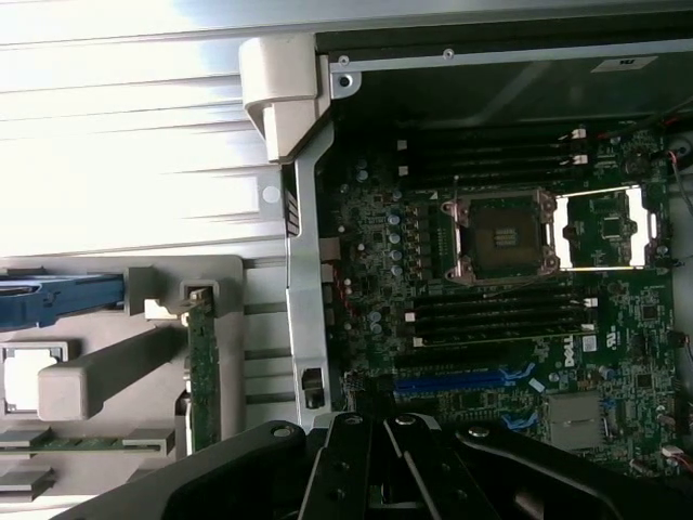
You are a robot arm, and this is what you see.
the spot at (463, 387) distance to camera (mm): 354
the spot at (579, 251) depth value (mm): 354
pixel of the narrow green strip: (201, 368)
